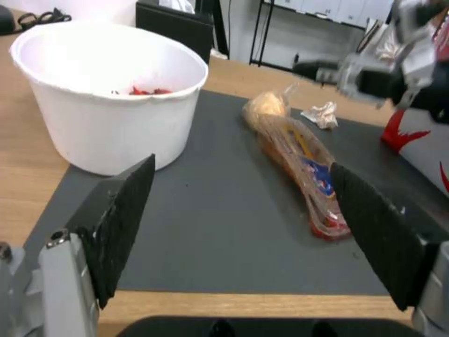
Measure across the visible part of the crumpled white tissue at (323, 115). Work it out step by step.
Physical size ≈ 6.9 cm
Edge pixels: (304, 117), (335, 114)
Size in pixels = √((335 − 304)² + (117 − 114)²) = 31 px
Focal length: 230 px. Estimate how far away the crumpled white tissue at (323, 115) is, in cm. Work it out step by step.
Depth = focal length × physical size / size in pixels = 230 × 6.9 / 31 = 51.2 cm
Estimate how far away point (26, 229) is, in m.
0.214
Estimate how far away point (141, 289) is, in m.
0.202
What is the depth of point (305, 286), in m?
0.241
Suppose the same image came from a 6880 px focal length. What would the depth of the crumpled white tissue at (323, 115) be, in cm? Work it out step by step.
Depth = focal length × physical size / size in pixels = 6880 × 6.9 / 31 = 1531.4 cm
